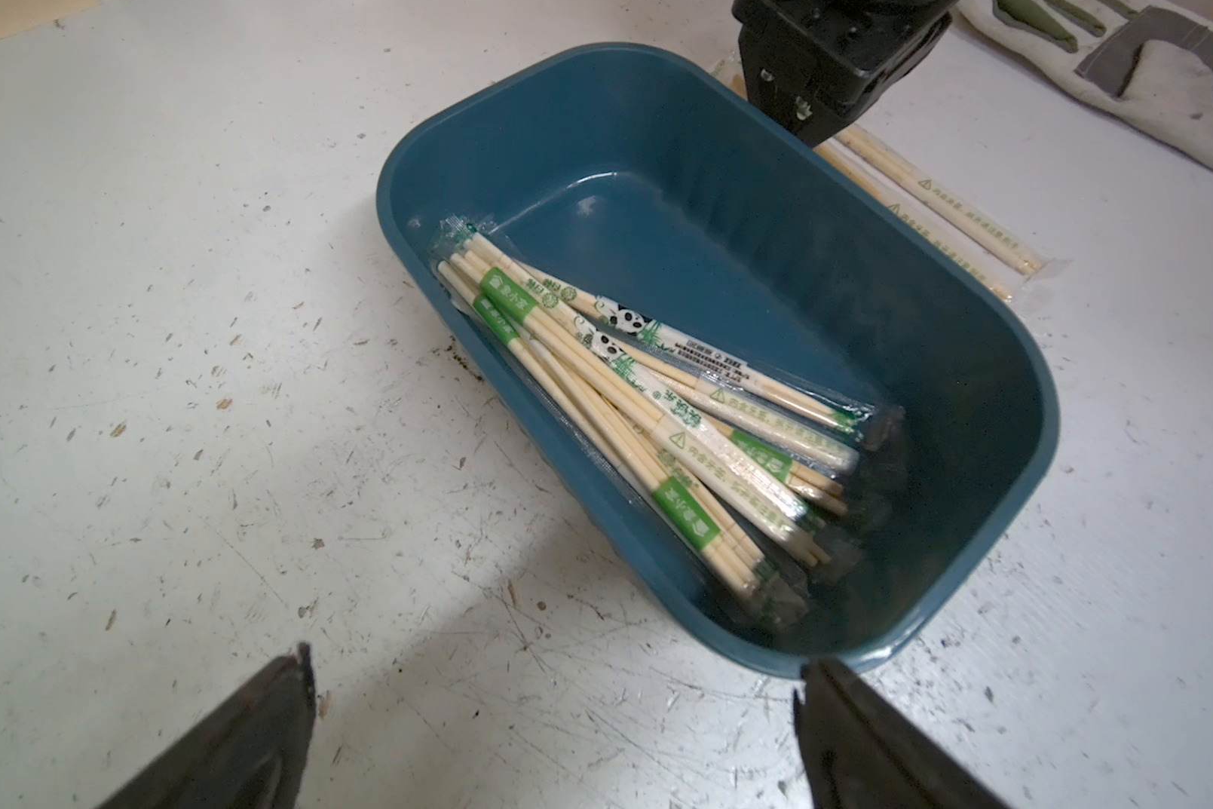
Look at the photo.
The z-distance from the camera to the dark teal storage box is 30 cm.
The longest measurement of the dark teal storage box is around 26 cm.
In camera coordinates, the work glove has a depth of 34 cm.
